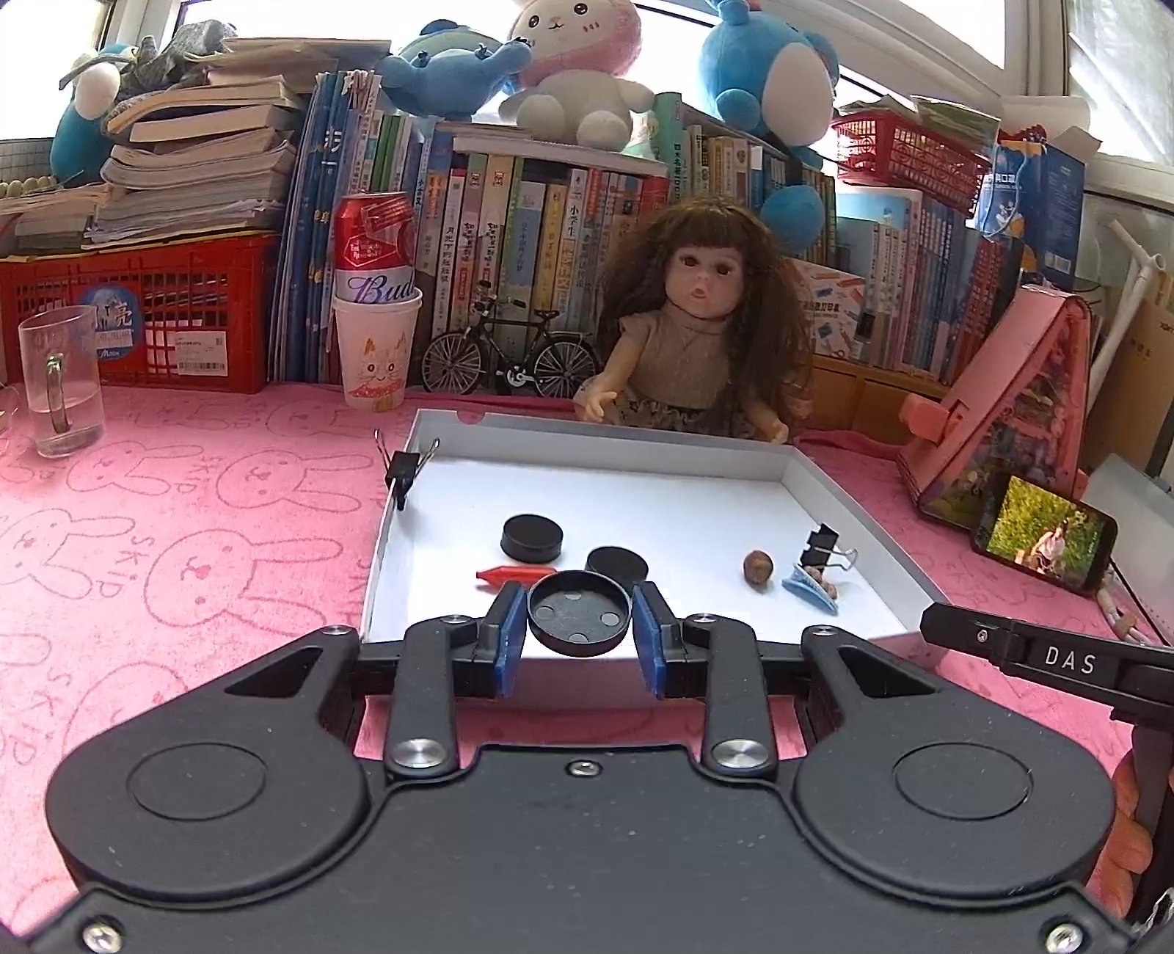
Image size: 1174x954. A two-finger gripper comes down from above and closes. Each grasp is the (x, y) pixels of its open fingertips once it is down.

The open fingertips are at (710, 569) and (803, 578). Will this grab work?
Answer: No

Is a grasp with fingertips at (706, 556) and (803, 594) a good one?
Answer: No

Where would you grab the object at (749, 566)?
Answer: [[740, 545], [778, 607]]

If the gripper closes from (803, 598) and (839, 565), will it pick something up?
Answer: Yes

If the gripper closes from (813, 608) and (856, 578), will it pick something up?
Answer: No

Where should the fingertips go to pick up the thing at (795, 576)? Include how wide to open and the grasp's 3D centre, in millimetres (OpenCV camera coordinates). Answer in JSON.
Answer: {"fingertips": [[781, 554], [856, 596]], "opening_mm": 57, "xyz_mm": [145, 70, 312]}

